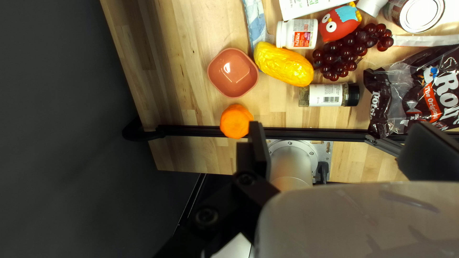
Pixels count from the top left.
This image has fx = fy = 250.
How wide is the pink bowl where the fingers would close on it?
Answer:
Approximately 9.3 cm.
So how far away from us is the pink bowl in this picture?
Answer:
It's roughly 52.0 cm from the lens.
